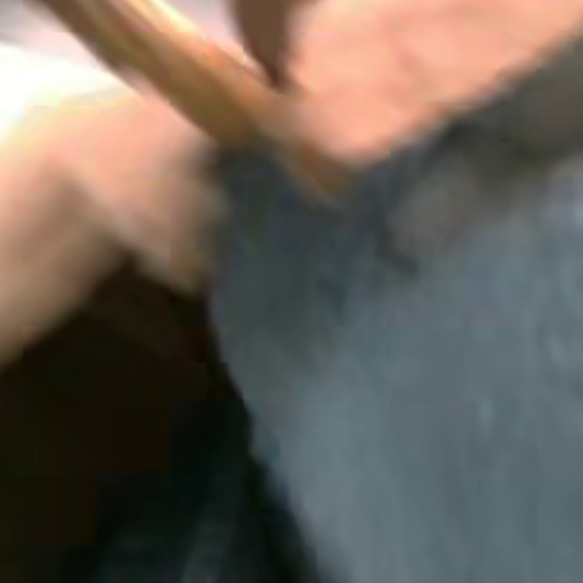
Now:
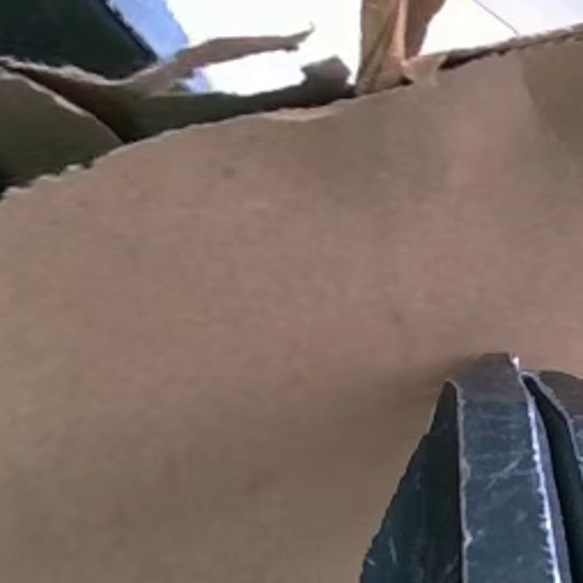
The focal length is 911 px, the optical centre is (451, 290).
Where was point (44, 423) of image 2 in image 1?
out of view
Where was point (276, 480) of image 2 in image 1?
out of view
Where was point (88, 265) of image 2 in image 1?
out of view
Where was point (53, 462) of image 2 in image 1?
out of view
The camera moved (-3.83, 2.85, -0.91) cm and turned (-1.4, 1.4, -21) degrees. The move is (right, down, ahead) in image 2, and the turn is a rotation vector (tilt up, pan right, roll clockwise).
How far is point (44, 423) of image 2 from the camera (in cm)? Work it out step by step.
In image 1: out of view, so can't triangulate
Depth by eye ≈ 9.0 cm
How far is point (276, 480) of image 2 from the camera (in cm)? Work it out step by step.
In image 1: out of view, so can't triangulate
Depth by eye ≈ 10.2 cm
